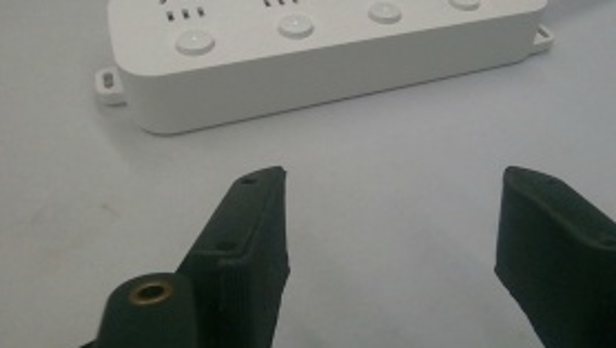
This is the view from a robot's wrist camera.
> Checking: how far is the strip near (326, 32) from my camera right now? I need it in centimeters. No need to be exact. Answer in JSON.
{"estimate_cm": 20}
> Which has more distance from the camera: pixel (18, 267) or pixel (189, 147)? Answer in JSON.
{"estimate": "pixel (189, 147)"}
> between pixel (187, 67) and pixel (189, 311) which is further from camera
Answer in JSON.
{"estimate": "pixel (187, 67)"}
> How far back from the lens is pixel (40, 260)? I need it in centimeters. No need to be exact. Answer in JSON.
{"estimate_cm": 17}
